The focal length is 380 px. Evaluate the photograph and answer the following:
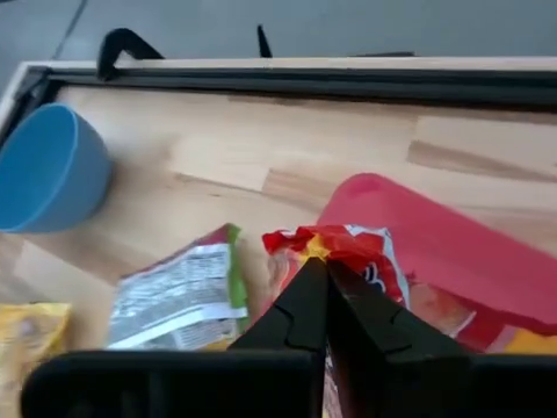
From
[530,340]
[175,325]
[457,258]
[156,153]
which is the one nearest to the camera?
[530,340]

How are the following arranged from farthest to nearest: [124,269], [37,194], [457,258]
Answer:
[37,194] > [124,269] > [457,258]

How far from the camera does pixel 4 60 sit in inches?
122.45

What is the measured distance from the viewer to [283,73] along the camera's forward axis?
0.349 metres

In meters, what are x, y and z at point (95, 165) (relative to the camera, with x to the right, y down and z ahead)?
(-0.191, -0.046, 0.403)

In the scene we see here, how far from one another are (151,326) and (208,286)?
0.181ft

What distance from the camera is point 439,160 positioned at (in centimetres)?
27.2

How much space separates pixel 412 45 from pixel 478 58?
1.166 meters

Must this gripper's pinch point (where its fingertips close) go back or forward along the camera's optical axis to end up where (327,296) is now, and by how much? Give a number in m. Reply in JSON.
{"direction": "back", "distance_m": 0.028}

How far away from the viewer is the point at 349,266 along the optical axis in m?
0.105

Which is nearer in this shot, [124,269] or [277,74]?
[277,74]

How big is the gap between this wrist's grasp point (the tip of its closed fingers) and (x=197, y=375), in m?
0.077

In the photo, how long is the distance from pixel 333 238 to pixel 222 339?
0.630 ft

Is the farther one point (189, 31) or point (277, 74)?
point (189, 31)

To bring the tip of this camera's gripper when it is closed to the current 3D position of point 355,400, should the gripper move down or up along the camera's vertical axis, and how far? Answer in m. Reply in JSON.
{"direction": "down", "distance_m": 0.019}

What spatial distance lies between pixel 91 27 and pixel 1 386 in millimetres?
2844

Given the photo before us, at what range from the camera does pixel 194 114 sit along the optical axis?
420mm

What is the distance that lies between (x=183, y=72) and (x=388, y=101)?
236 mm

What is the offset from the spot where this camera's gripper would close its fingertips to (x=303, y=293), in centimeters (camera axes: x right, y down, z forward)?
(-0.9, -0.1, -2.9)

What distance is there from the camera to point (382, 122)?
305mm

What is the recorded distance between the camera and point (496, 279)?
0.760ft

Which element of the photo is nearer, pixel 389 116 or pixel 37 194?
pixel 389 116

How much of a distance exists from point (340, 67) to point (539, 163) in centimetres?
17.2

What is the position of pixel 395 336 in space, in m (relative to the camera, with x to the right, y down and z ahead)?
(0.019, 0.021, 0.062)

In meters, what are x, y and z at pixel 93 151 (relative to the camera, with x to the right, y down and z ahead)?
(-0.194, -0.060, 0.403)

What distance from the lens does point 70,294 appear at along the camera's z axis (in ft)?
1.379

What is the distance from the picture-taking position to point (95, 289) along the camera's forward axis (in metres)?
0.403
